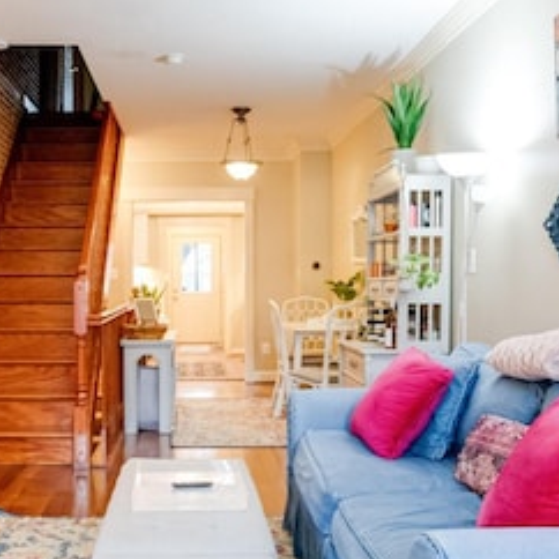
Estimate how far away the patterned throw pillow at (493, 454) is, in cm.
242.4
